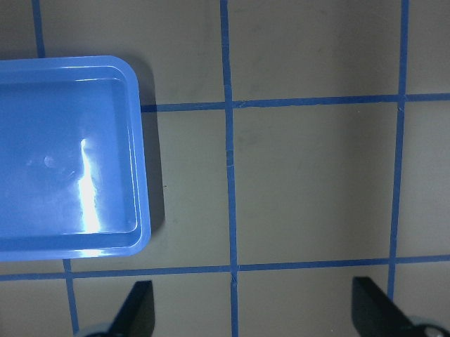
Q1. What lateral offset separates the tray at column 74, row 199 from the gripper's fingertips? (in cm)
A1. Left 23.0 cm

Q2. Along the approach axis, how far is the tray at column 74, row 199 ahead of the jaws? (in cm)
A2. Approximately 30.4 cm

